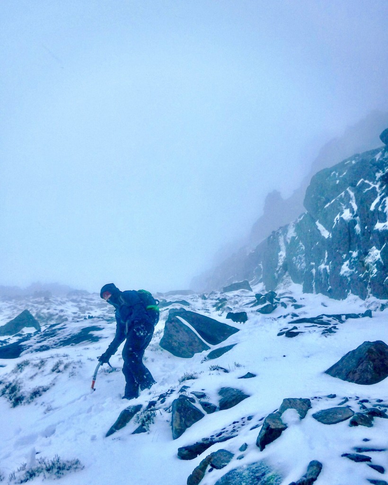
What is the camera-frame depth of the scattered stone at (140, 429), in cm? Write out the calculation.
Opposite edges: (131, 432), (147, 430)
True span parallel to the image plane ≈ 33.9 cm
Apparent span = √((147 - 131)² + (432 - 430)²) = 16 px
Focal length ≈ 260 px
Depth = focal length × true span / apparent span = 260 × 33.9 / 16 = 550.9 cm
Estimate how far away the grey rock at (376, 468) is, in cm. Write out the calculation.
Opposite edges: (367, 463), (384, 471)
True span parallel to the image plane ≈ 19.3 cm
Apparent span = √((384 - 367)² + (471 - 463)²) = 19 px
Depth = focal length × true span / apparent span = 260 × 19.3 / 19 = 264.1 cm
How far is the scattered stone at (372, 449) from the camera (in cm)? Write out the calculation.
Opposite edges: (353, 449), (386, 448)
True span parallel to the image plane ≈ 37.1 cm
Apparent span = √((386 - 353)² + (449 - 448)²) = 33 px
Depth = focal length × true span / apparent span = 260 × 37.1 / 33 = 292.3 cm
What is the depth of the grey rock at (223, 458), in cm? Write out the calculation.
Opposite edges: (210, 455), (233, 455)
True span parallel to the image plane ≈ 32.1 cm
Apparent span = 233 - 210 = 23 px
Depth = focal length × true span / apparent span = 260 × 32.1 / 23 = 362.9 cm
